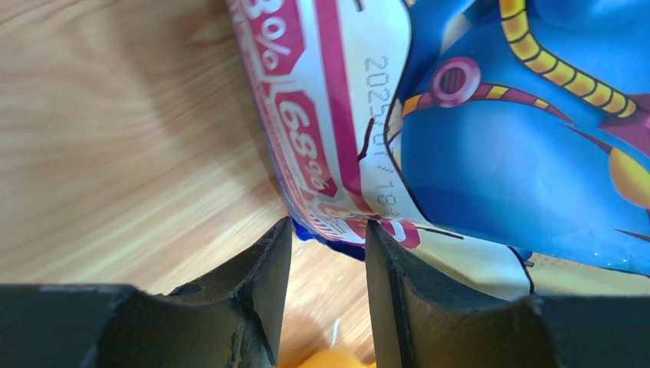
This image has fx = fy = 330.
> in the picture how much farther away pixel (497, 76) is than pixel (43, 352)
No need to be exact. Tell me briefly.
Relative to the camera, pixel (497, 76) is deeper than pixel (43, 352) by 0.07 m.
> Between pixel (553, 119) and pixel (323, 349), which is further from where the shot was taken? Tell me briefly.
Of pixel (323, 349) and pixel (553, 119), the one sitting further away is pixel (323, 349).
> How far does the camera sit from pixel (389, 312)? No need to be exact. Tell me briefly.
From the viewpoint of this photo, pixel (389, 312) is 0.09 m away.
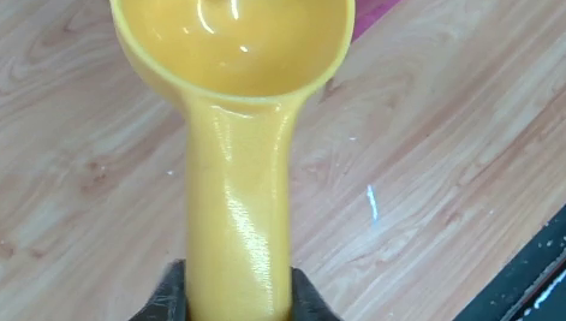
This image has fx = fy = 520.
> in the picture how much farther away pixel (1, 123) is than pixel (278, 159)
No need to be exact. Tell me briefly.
Relative to the camera, pixel (1, 123) is deeper than pixel (278, 159) by 0.27 m.
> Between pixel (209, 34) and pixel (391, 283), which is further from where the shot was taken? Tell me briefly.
Of pixel (391, 283) and pixel (209, 34), the one sitting further away is pixel (391, 283).
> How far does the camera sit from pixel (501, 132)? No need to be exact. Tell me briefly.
From the viewpoint of this photo, pixel (501, 132) is 0.45 m away.
